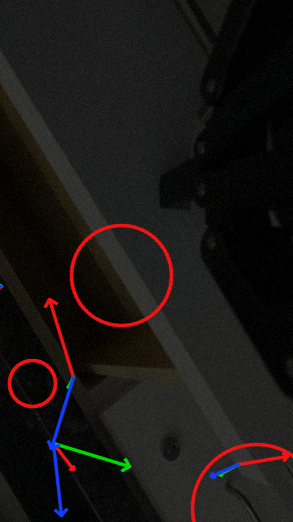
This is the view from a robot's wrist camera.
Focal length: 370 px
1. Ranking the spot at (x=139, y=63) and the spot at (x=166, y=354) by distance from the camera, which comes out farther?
the spot at (x=166, y=354)
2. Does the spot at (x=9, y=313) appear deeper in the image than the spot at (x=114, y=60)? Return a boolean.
true
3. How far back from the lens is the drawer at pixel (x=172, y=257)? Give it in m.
about 0.16m
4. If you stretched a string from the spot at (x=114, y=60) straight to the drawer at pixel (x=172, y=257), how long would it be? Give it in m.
about 0.09m
